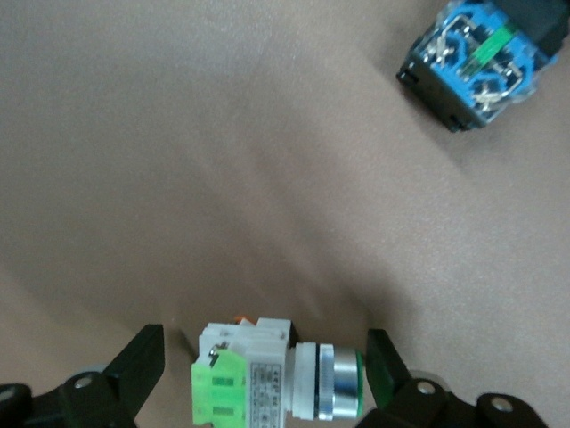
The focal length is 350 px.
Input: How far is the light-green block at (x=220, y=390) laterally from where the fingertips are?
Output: 0.013 meters left
